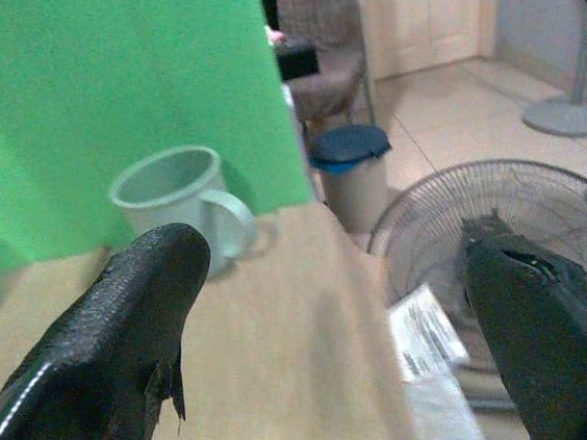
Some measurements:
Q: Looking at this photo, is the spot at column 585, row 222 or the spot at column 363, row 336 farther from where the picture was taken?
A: The spot at column 585, row 222 is the farther one.
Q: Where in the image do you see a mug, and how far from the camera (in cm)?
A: column 177, row 201, 28.9 centimeters
